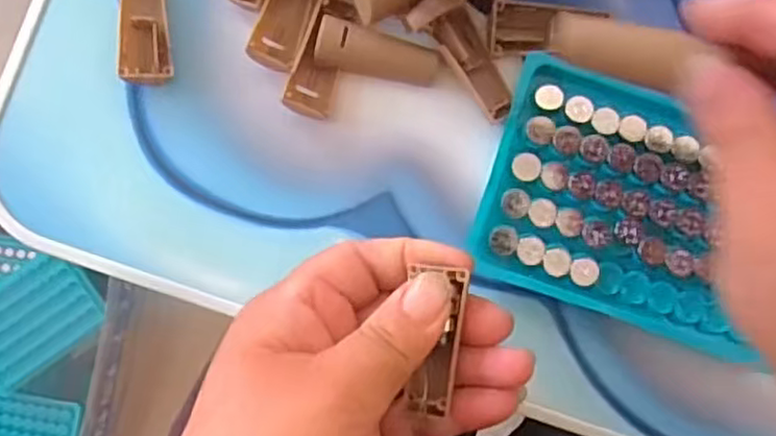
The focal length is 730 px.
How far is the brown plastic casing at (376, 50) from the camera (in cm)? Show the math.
Endpoints: (316, 37), (438, 75)
Actual size: about 5.1 cm
Size in pixels = sqrt((438 - 316)^2 + (75 - 37)^2) = 128 px
Depth = focal length * actual size / size in pixels = 730 * 5.1 / 128 = 29.1 cm
